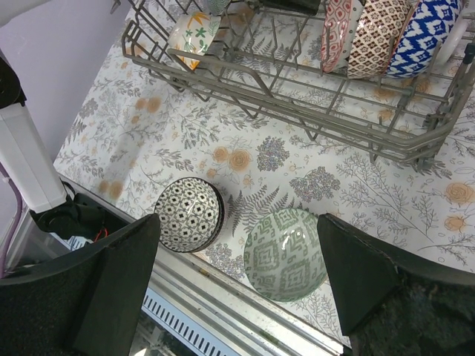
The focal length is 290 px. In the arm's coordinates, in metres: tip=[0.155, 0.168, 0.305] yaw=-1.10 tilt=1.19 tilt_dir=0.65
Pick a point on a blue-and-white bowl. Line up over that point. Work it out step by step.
Blue-and-white bowl: pixel (433, 20)
Where the gripper would land: (330, 247)
Error right in the picture ≈ 0.142 m
Error up in the picture ≈ 0.217 m
Picture right, in the arm's axes = (cos(yaw), sin(yaw)) = (cos(-1.10), sin(-1.10)) = (0.454, -0.891)
Picture up, in the arm's axes = (-sin(yaw), cos(yaw)) = (0.891, 0.454)
Move = error right · picture right + error up · picture up = 0.142 · (0.454, -0.891) + 0.217 · (0.891, 0.454) = (0.258, -0.028) m
New position = tip + move = (0.155, 0.168) + (0.258, -0.028) = (0.413, 0.140) m
Distance to move = √(0.258² + (-0.028)²) = 0.260 m
Lined up before moving (within 0.02 m)? 0.260 ≥ 0.02, so no
